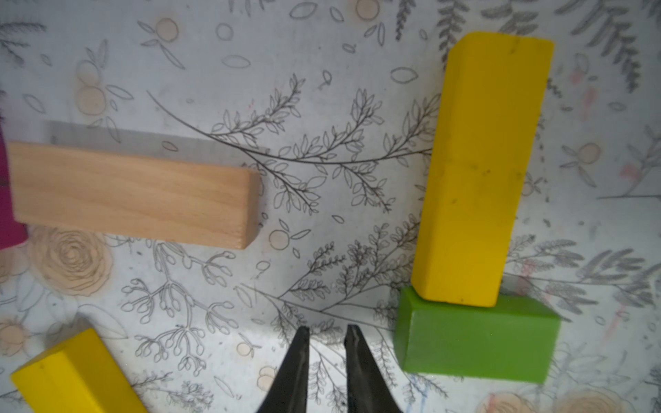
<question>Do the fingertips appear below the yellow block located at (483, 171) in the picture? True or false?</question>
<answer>True.</answer>
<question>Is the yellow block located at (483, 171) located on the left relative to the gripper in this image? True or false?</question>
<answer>False.</answer>
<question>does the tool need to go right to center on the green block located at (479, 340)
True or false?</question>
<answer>True.</answer>
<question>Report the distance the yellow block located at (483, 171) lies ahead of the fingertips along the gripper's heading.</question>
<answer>1.7 cm.</answer>
